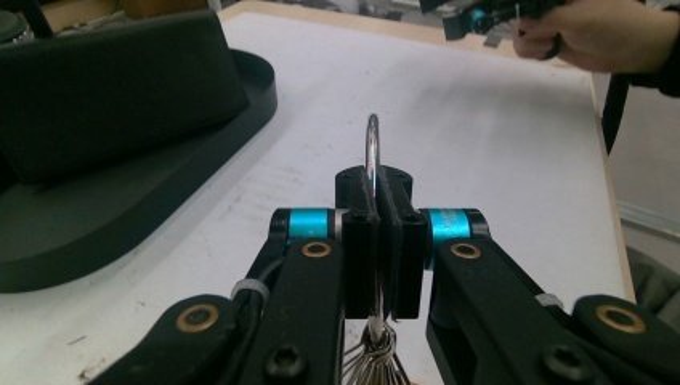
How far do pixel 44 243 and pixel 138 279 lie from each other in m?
0.080

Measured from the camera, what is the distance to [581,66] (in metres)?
0.332

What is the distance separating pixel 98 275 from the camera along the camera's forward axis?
21.6 cm

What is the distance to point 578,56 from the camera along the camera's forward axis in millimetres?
324

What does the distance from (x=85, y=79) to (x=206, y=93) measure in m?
0.089

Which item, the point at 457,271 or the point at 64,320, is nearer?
the point at 457,271

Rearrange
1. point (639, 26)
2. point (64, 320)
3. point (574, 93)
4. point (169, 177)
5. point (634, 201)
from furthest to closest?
point (634, 201) → point (574, 93) → point (639, 26) → point (169, 177) → point (64, 320)

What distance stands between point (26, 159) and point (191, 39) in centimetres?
15.6

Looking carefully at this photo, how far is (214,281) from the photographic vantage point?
0.700 ft

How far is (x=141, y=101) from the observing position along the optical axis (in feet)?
0.944

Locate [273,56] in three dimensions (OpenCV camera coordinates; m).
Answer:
(-0.085, -0.172, 0.441)

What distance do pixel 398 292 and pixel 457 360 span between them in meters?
0.020

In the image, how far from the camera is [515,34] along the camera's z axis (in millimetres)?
316

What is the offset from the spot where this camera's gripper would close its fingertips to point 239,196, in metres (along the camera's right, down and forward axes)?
(-0.086, -0.004, 0.152)

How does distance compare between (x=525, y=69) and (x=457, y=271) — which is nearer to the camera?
(x=457, y=271)

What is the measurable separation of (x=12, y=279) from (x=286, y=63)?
334mm

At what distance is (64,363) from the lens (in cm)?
17.9

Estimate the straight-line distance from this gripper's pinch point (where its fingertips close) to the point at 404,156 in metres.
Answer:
0.196

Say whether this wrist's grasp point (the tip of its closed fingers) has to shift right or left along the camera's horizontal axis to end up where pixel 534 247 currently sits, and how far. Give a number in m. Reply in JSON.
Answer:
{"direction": "right", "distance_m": 0.122}

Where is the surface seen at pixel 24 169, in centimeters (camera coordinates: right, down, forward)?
(-23.5, -1.7, 25.8)

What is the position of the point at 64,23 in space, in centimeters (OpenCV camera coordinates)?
(-170.4, -104.8, 213.8)

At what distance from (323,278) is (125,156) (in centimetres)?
29.5

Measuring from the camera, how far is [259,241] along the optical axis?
0.235 m

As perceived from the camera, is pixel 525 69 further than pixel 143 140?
Yes

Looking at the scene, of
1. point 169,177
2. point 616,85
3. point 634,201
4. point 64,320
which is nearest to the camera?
point 64,320

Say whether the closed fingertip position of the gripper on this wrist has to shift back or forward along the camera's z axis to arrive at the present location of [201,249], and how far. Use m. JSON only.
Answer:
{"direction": "forward", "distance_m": 0.117}

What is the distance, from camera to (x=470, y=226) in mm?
85
